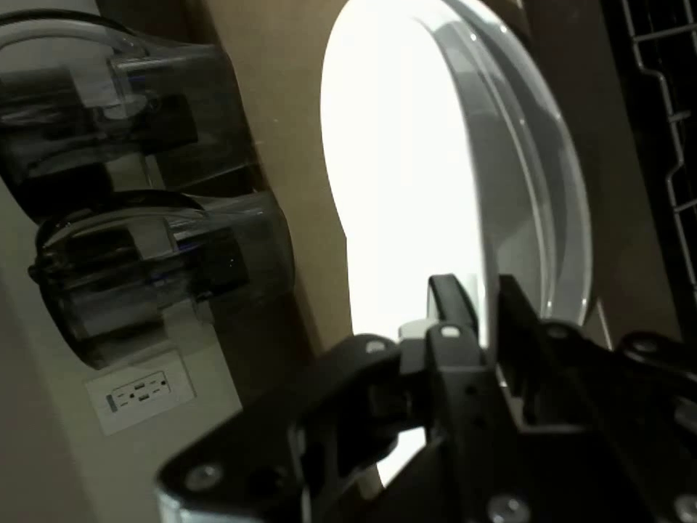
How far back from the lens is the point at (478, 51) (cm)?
That's 16.6 centimetres.
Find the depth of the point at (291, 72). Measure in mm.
Looks like 463 millimetres.
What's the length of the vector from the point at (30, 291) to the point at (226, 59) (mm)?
approx 378 millimetres
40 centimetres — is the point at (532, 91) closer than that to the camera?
Yes
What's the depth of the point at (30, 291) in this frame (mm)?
It's 689 millimetres away.
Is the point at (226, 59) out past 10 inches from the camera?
Yes
